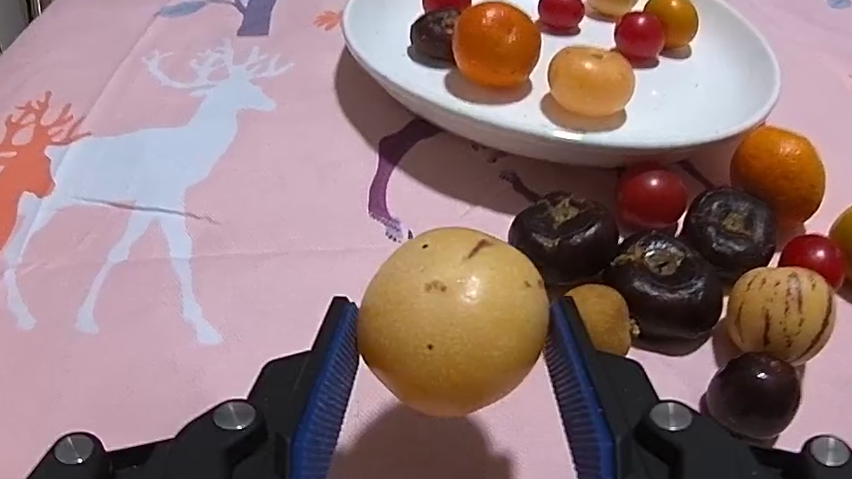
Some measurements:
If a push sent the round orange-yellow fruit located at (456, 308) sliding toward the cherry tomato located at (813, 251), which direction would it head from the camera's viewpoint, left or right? right
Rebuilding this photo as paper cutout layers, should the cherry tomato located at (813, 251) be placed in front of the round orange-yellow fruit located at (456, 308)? no
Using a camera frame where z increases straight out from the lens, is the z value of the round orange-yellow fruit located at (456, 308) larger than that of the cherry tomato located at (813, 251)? no
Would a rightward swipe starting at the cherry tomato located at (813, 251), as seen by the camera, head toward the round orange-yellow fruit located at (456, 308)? no
